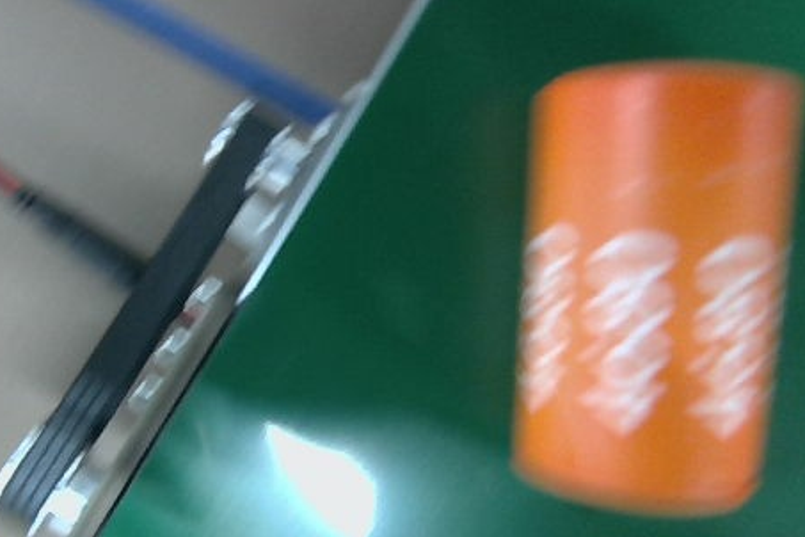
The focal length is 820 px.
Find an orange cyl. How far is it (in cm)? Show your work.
Pixel: (665, 160)
Opposite edges: (641, 510), (671, 63)
Apparent size = √((671 − 641)² + (510 − 63)²) = 448 px
Physical size ≈ 8.2 cm
Distance from the camera = focal length × physical size ÷ apparent size = 820 × 8.2 ÷ 448 = 15.0 cm
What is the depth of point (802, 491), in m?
0.191
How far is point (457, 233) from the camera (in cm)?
18.4
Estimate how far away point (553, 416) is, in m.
0.163
